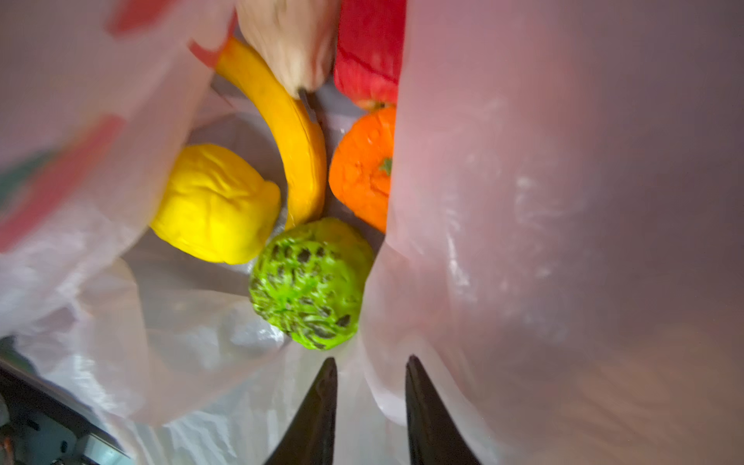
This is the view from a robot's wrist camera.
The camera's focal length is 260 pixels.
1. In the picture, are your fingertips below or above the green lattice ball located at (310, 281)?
Below
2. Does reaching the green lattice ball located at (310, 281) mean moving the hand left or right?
Left
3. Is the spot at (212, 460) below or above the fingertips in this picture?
Below
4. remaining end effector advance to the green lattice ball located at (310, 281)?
0.038 metres
